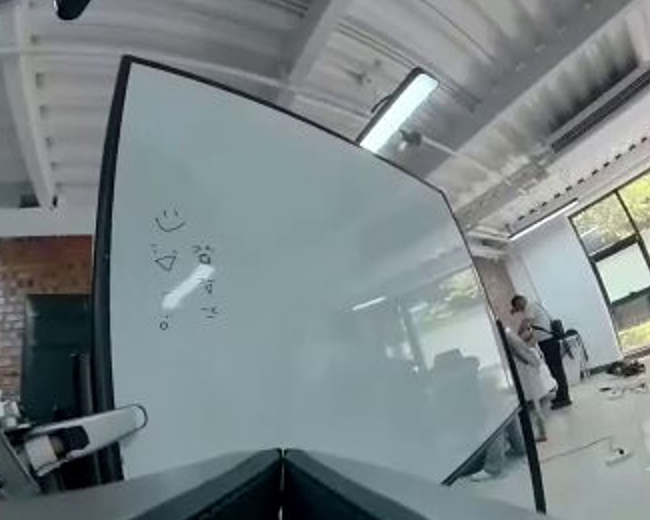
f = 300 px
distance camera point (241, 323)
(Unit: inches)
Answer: about 14.3 inches
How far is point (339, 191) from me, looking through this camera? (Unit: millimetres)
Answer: about 603 millimetres
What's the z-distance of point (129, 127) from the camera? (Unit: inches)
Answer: about 15.5 inches
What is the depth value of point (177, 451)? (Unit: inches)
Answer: about 9.8 inches
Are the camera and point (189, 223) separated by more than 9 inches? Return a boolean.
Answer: true
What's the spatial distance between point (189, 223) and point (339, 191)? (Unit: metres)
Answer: about 0.316 metres
